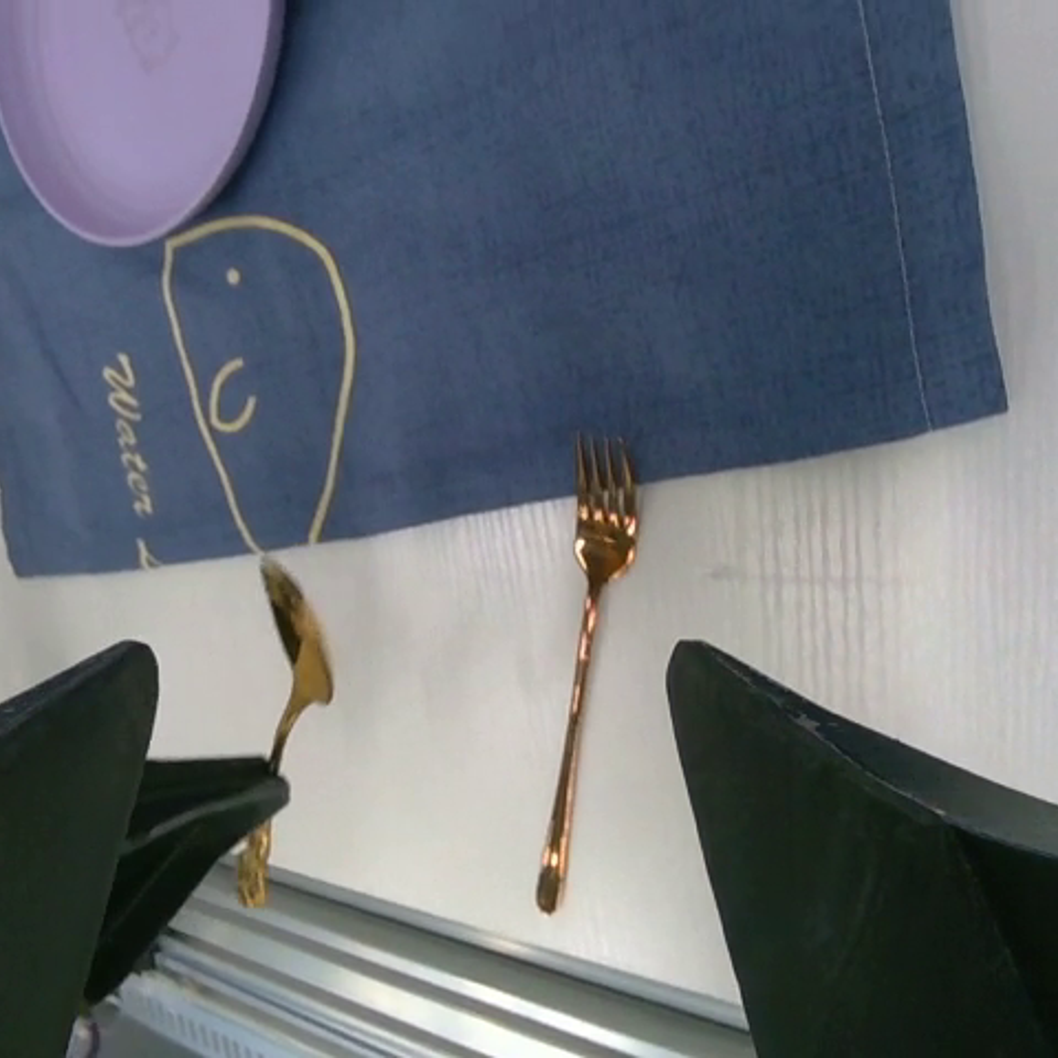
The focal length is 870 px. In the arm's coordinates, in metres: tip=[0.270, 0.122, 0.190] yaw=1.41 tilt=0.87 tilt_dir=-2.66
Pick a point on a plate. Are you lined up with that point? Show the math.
Plate: pixel (131, 100)
Going straight down, the gripper lands at: (719, 506)
Gap right in the image ≈ -0.288 m
Gap up in the image ≈ 0.167 m
Image right, in the arm's axes = (cos(yaw), sin(yaw)) = (cos(1.41), sin(1.41)) = (0.160, 0.987)
Image up, in the arm's axes = (-sin(yaw), cos(yaw)) = (-0.987, 0.160)
Move = gap right × image right + gap up × image up = -0.288 × (0.160, 0.987) + 0.167 × (-0.987, 0.160) = (-0.211, -0.258) m
Target = tip + move = (0.270, 0.122) + (-0.211, -0.258) = (0.059, -0.136) m
Length of the move = √((-0.211)² + (-0.258)²) = 0.333 m
Lined up (within 0.02 m)? 0.333 ≥ 0.02, so no
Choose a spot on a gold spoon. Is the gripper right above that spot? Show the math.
Gold spoon: pixel (311, 677)
Going straight down, the gripper lands at: (719, 506)
Gap right in the image ≈ -0.068 m
Gap up in the image ≈ -0.036 m
Image right, in the arm's axes = (cos(yaw), sin(yaw)) = (cos(1.41), sin(1.41)) = (0.160, 0.987)
Image up, in the arm's axes = (-sin(yaw), cos(yaw)) = (-0.987, 0.160)
Move = gap right × image right + gap up × image up = -0.068 × (0.160, 0.987) + (-0.036) × (-0.987, 0.160) = (0.025, -0.073) m
Target = tip + move = (0.270, 0.122) + (0.025, -0.073) = (0.295, 0.049) m
Length of the move = √(0.025² + (-0.073)²) = 0.077 m
Lined up (within 0.02 m)? 0.077 ≥ 0.02, so no
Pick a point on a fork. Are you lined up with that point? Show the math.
Fork: pixel (605, 527)
Going straight down, the gripper lands at: (719, 506)
Gap right in the image ≈ -0.040 m
Gap up in the image ≈ -0.013 m
Image right, in the arm's axes = (cos(yaw), sin(yaw)) = (cos(1.41), sin(1.41)) = (0.160, 0.987)
Image up, in the arm's axes = (-sin(yaw), cos(yaw)) = (-0.987, 0.160)
Move = gap right × image right + gap up × image up = -0.040 × (0.160, 0.987) + (-0.013) × (-0.987, 0.160) = (0.006, -0.042) m
Target = tip + move = (0.270, 0.122) + (0.006, -0.042) = (0.276, 0.080) m
Length of the move = √(0.006² + (-0.042)²) = 0.042 m
Lined up (within 0.02 m)? 0.042 ≥ 0.02, so no
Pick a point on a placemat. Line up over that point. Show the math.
Placemat: pixel (679, 225)
Going straight down, the gripper lands at: (719, 506)
Gap right in the image ≈ -0.017 m
Gap up in the image ≈ 0.091 m
Image right, in the arm's axes = (cos(yaw), sin(yaw)) = (cos(1.41), sin(1.41)) = (0.160, 0.987)
Image up, in the arm's axes = (-sin(yaw), cos(yaw)) = (-0.987, 0.160)
Move = gap right × image right + gap up × image up = -0.017 × (0.160, 0.987) + 0.091 × (-0.987, 0.160) = (-0.093, -0.002) m
Target = tip + move = (0.270, 0.122) + (-0.093, -0.002) = (0.177, 0.120) m
Length of the move = √((-0.093)² + (-0.002)²) = 0.093 m
Already lined up (within 0.02 m)? 0.093 ≥ 0.02, so no
